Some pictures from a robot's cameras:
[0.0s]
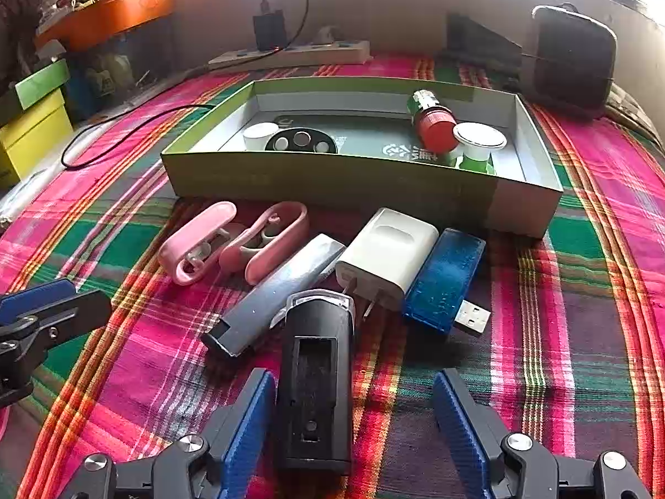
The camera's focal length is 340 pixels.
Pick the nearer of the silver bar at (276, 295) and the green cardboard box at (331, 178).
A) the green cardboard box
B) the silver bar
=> B) the silver bar
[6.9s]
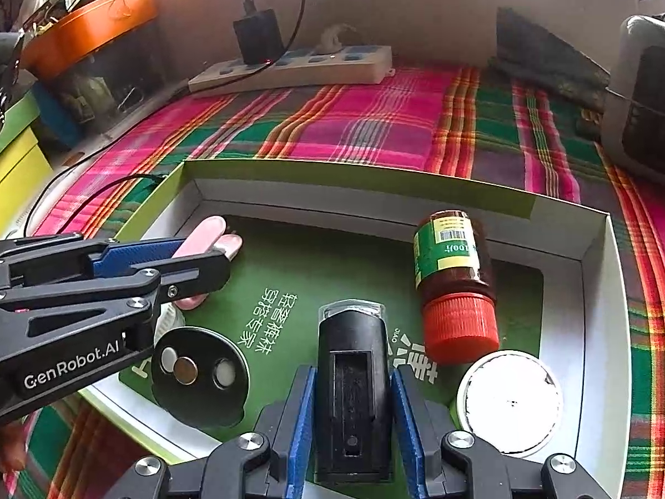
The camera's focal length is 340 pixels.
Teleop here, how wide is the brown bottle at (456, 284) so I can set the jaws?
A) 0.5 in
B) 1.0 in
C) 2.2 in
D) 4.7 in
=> B) 1.0 in
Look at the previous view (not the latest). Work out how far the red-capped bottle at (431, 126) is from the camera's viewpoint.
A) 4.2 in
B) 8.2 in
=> B) 8.2 in
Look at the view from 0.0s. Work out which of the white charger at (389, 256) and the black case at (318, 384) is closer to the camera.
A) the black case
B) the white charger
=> A) the black case
